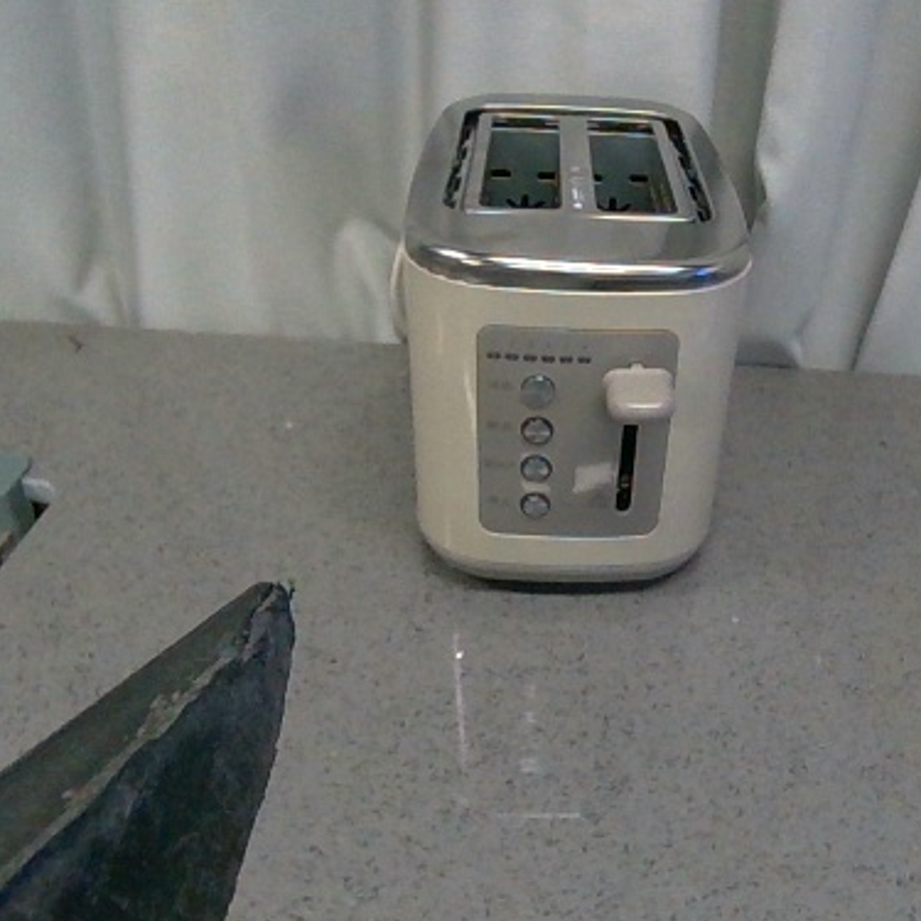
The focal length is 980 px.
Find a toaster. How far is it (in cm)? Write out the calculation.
Position in the image: (575, 259)
Edge pixels: (408, 332), (735, 346)
Apparent span = √((735 - 408)² + (346 - 332)²) = 327 px
Actual span ≈ 14.1 cm
Distance from the camera = focal length · actual span / apparent span = 980 · 14.1 / 327 = 42.3 cm
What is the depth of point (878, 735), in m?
0.432
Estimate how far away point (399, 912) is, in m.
0.350
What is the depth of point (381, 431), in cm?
61.1
